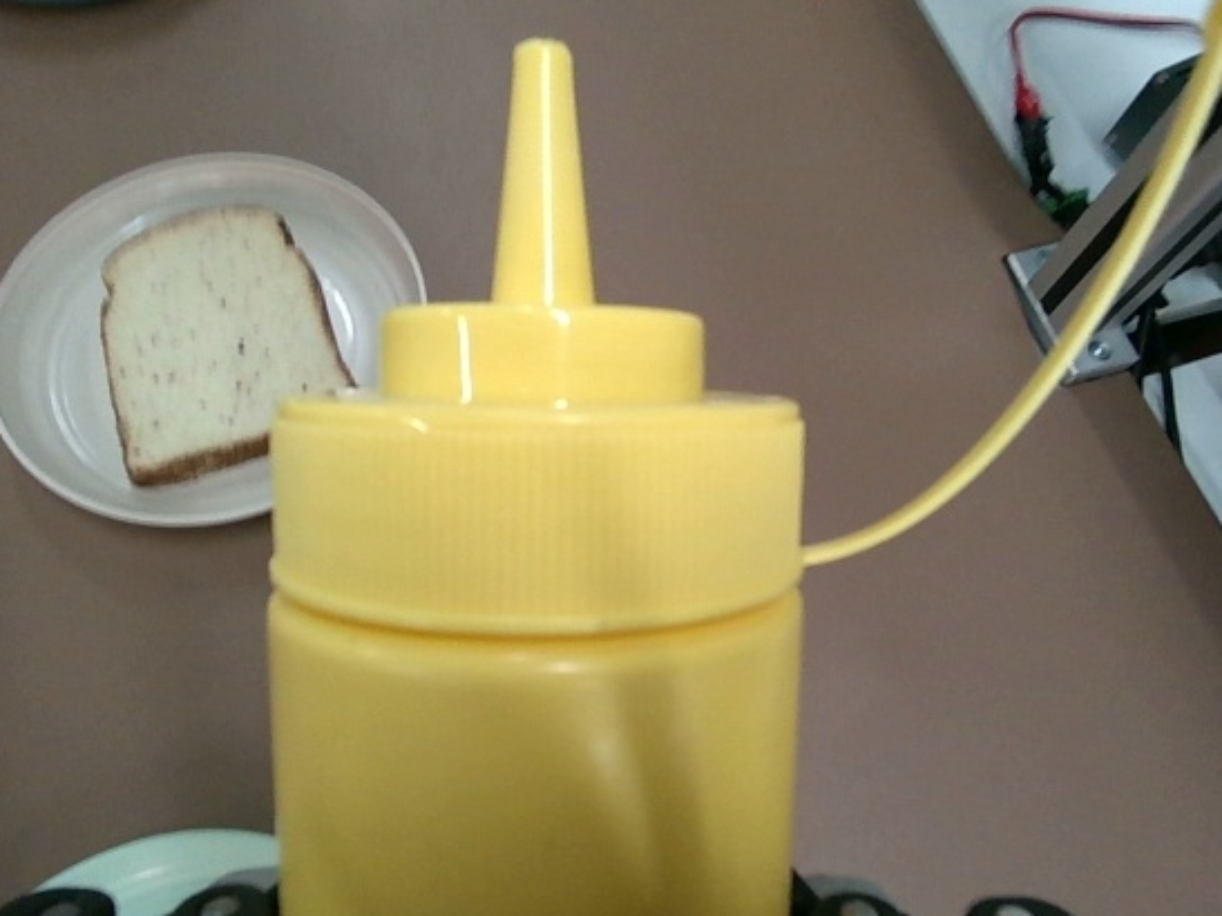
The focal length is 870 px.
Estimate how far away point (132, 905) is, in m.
0.31
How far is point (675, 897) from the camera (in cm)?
8.0
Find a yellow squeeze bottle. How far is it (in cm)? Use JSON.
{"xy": [537, 568], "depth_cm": 7.0}
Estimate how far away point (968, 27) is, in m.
0.55
